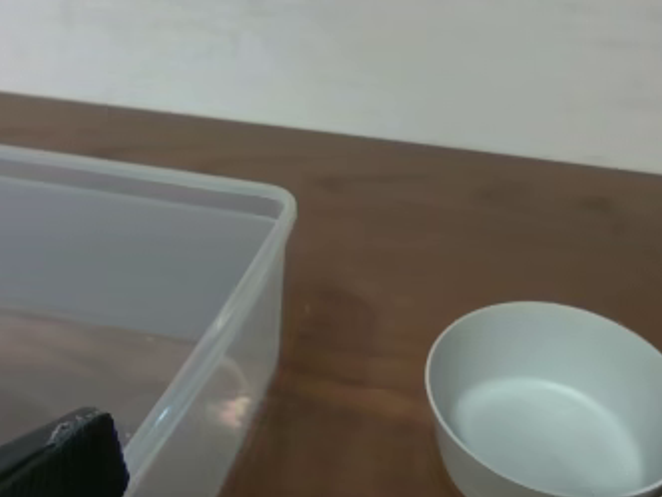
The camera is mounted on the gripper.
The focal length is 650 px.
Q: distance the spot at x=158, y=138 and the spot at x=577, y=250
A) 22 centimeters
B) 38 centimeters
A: B
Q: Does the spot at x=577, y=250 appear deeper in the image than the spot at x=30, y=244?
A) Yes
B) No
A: A
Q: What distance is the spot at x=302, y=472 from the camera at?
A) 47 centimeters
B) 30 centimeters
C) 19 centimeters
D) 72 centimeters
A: B
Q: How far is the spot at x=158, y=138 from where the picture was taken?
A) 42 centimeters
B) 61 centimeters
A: B
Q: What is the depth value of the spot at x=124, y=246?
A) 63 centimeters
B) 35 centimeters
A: B
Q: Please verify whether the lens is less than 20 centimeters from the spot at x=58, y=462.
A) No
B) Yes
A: B
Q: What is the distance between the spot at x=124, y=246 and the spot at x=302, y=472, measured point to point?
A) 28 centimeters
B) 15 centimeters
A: B
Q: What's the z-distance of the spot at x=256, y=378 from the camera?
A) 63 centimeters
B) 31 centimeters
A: B
